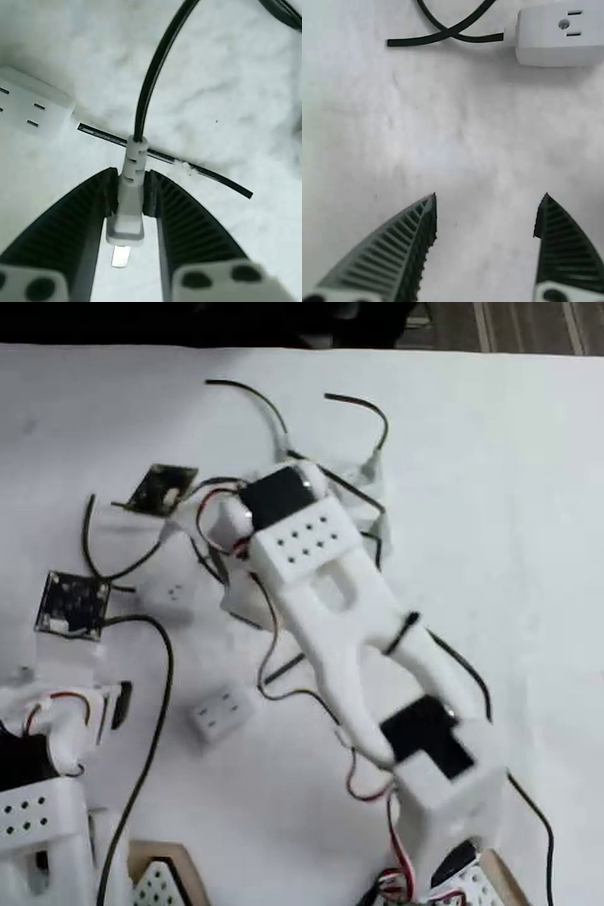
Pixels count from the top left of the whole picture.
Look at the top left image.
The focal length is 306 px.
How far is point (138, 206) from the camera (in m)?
0.127
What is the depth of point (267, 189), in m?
0.228
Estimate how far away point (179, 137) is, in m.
0.210
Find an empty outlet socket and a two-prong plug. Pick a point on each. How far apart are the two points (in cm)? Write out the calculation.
Empty outlet socket: at (26, 102), depth: about 19.3 cm
Two-prong plug: at (126, 208), depth: about 12.6 cm
Offset in the image plane: about 8.2 cm
Depth offset = 19.3 - 12.6 = 6.7 cm
Straight-line distance = sqrt(offset in the image plane^2 + depth offset^2) = sqrt(8.2^2 + 6.7^2) = 10.6 cm
